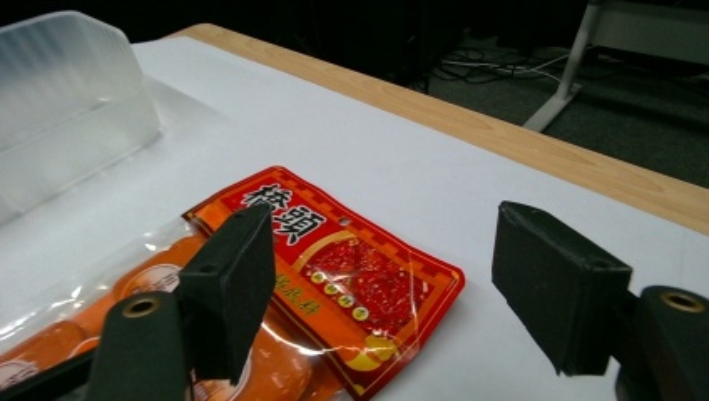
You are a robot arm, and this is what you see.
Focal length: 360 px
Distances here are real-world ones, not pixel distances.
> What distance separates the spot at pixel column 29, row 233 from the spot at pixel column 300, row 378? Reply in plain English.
As the crow flies, the spot at pixel column 29, row 233 to the spot at pixel column 300, row 378 is 0.254 meters.
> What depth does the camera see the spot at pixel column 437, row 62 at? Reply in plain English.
The spot at pixel column 437, row 62 lies at roughly 1.790 meters from the camera.
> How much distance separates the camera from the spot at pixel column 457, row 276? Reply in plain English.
The spot at pixel column 457, row 276 lies at roughly 0.199 meters from the camera.
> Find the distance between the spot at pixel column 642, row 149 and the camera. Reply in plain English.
The camera is separated from the spot at pixel column 642, row 149 by 1.261 meters.
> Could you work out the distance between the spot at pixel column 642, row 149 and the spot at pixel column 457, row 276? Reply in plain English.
The spot at pixel column 642, row 149 and the spot at pixel column 457, row 276 sit about 1.444 meters from each other.
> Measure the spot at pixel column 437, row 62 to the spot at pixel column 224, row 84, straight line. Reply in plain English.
The distance of the spot at pixel column 437, row 62 from the spot at pixel column 224, row 84 is about 1.578 meters.
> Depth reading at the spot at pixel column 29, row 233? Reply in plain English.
The depth of the spot at pixel column 29, row 233 is 0.276 meters.
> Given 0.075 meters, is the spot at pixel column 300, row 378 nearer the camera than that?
Nope
